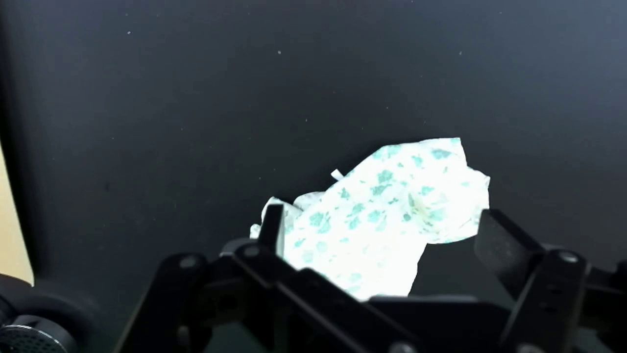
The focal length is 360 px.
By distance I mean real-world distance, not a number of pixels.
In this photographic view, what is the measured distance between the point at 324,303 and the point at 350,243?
0.26 m

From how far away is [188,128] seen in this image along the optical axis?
323 mm

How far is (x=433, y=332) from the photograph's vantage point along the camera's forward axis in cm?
8.5

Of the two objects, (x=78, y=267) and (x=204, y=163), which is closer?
(x=204, y=163)

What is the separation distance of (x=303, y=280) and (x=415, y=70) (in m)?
0.25

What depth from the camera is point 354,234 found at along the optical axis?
336mm

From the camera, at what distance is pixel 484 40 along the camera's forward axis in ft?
0.94

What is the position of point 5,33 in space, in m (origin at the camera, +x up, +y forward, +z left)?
(0.118, 0.291, 0.251)

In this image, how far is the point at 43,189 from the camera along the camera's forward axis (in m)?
0.35

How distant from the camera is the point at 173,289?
0.10m

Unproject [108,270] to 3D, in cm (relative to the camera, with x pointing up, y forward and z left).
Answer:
(-10.2, 39.7, 22.8)

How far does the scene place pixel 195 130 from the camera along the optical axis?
1.062ft

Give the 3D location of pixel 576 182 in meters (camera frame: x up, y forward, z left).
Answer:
(-0.004, 0.337, -0.244)

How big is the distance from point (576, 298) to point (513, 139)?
264mm

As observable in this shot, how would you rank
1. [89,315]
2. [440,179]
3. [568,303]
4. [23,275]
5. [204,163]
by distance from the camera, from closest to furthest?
1. [568,303]
2. [440,179]
3. [204,163]
4. [23,275]
5. [89,315]

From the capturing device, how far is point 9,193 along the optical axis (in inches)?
13.67

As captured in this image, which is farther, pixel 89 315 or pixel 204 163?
pixel 89 315

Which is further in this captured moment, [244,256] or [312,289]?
[244,256]

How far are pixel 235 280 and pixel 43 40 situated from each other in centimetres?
30.4

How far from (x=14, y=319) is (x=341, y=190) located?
1.283 feet

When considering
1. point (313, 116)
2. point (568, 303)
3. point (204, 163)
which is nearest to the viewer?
point (568, 303)

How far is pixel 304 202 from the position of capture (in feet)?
1.13

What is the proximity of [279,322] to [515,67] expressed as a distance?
29.1cm
